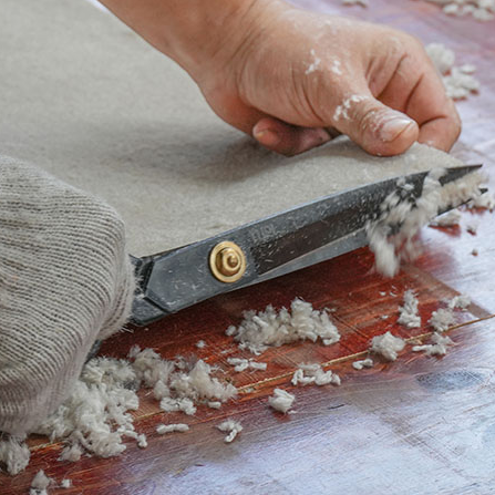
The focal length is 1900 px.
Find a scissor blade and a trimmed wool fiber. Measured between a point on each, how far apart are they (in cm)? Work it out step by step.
Scissor blade: at (271, 245), depth ≈ 95.5 cm
Trimmed wool fiber: at (284, 327), depth ≈ 94.8 cm
Gap across the image ≈ 4.1 cm
Depth gap = 95.5 − 94.8 = 0.7 cm
Distance = √(gap across the image² + depth gap²) = √(4.1² + 0.7²) = 4.2 cm
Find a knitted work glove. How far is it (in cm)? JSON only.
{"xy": [17, 288], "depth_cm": 85.3}
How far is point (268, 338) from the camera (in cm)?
94.3
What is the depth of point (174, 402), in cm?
89.9
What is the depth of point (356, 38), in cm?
105.1
